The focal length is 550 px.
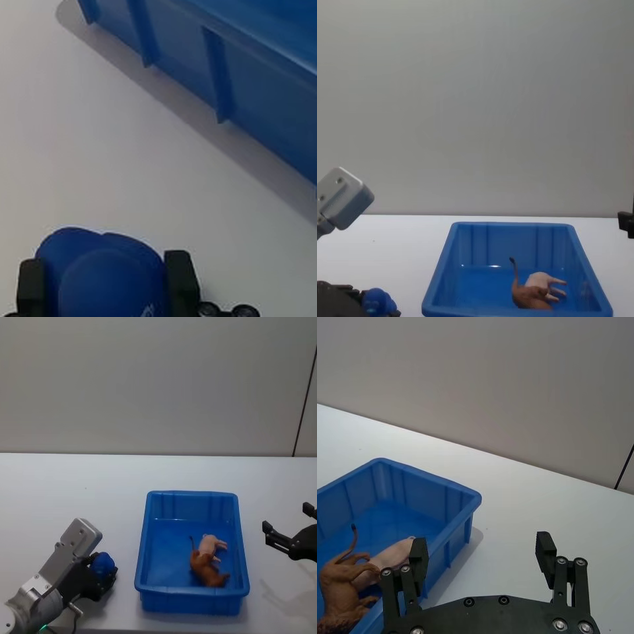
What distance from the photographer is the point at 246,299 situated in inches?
7.11

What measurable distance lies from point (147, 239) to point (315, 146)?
0.210 feet

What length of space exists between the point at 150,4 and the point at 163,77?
0.146 feet

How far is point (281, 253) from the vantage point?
0.611ft

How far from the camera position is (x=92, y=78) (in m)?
0.246

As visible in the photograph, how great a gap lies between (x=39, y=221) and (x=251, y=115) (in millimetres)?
88

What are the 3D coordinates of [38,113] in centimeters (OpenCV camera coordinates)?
(-5.4, -2.0, 24.1)

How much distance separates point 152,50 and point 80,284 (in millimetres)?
109

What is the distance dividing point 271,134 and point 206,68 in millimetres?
32

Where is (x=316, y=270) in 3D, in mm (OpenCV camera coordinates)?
(47, 34, 181)

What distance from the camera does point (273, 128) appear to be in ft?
0.623

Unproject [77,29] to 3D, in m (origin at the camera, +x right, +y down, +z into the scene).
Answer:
(-0.041, -0.064, 0.268)

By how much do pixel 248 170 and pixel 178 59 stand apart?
0.049 m

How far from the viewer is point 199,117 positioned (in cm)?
22.2

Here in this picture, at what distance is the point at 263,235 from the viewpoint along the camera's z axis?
190 millimetres

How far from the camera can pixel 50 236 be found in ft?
0.583

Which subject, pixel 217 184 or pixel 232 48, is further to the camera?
pixel 217 184

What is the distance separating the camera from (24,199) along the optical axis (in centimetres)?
21.7

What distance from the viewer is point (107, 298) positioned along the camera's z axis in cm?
15.6
